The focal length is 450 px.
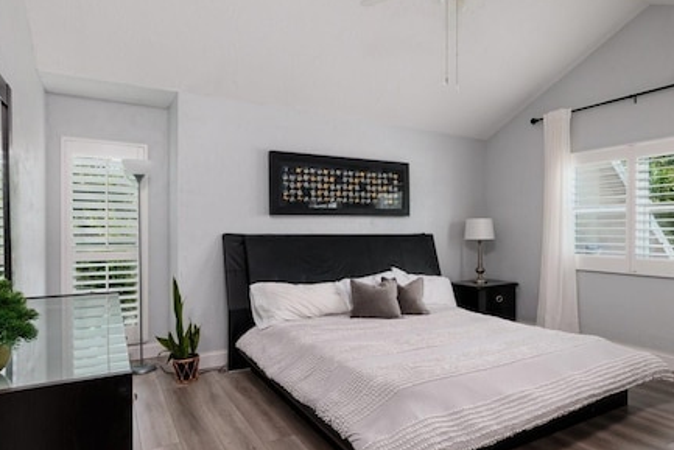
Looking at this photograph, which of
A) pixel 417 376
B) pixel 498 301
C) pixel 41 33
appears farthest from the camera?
pixel 498 301

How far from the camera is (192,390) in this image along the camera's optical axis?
350cm

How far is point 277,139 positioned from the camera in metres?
4.40

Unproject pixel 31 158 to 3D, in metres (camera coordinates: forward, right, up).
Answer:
(3.04, -1.90, 0.42)

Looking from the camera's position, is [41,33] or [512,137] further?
[512,137]

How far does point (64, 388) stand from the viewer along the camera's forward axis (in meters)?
1.02

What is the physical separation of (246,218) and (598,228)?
338cm

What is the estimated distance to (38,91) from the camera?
3522 millimetres

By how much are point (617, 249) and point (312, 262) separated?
2.89 meters

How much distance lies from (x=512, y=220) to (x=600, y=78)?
5.67 ft

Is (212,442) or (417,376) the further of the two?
(212,442)

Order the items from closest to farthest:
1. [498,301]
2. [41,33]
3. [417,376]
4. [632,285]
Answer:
[417,376]
[41,33]
[632,285]
[498,301]

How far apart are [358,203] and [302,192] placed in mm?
628

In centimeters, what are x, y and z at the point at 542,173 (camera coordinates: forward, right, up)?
(479, 225, 56)

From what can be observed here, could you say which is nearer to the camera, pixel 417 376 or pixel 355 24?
pixel 417 376

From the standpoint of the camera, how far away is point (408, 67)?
417cm

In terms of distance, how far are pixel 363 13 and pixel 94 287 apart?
10.7 feet

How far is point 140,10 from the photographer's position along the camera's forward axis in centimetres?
325

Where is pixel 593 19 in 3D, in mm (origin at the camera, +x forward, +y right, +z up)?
(3906, 2292, 1825)

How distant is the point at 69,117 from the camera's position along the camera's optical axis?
4138 millimetres

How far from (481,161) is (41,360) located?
5235 millimetres

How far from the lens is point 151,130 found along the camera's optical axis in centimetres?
446

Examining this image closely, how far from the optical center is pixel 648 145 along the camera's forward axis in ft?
12.5
